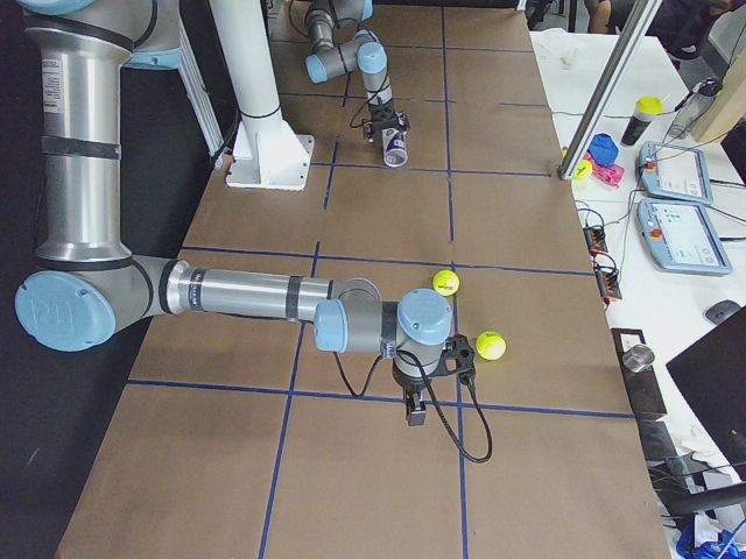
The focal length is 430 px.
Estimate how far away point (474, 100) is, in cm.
170.7
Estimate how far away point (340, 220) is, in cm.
133.6
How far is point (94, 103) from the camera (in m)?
0.55
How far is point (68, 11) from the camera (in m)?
0.50
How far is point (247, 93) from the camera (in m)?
1.21
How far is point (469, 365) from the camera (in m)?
0.71
